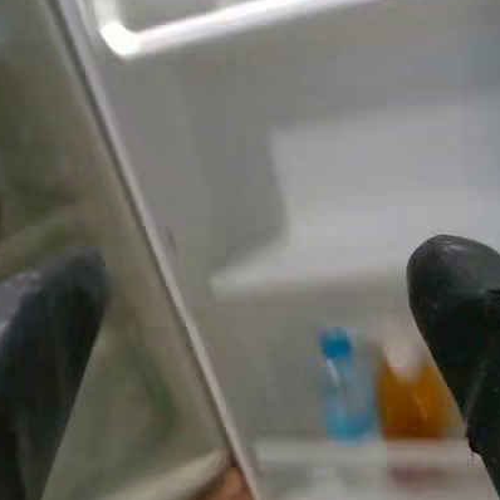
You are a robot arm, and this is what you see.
**Would a 83 mm slot accommodate the bottle at (347, 383) widthwise? Answer yes or no.**
Yes

**Tell me which of the bottle at (347, 383) and the fridge at (255, 121) is more distant from the lens.**
The bottle

**Kindly provide the distance between the fridge at (255, 121) and the bottle at (347, 383). Measure in mm.**
About 268 mm

